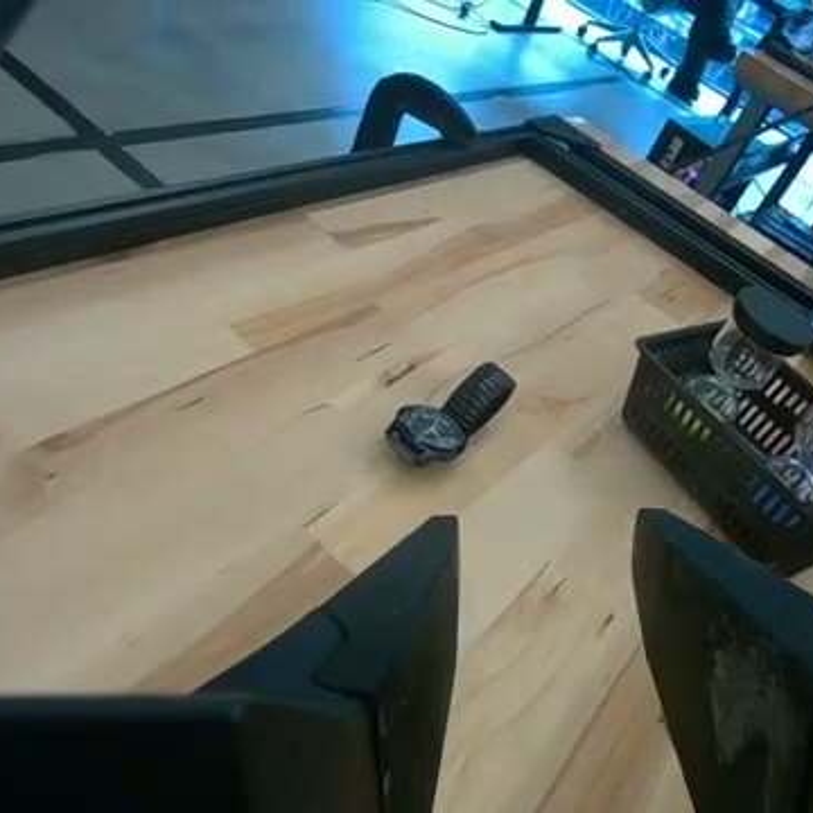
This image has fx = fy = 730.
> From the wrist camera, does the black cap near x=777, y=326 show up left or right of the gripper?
Right
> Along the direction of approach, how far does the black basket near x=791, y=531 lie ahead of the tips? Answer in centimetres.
23.0 cm
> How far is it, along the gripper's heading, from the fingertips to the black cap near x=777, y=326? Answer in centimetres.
27.4 cm
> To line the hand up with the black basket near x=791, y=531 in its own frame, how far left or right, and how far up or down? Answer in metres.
Right: 0.142 m, down: 0.126 m
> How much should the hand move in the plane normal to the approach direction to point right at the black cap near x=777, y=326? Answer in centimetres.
Right: 13.8 cm, down: 3.1 cm
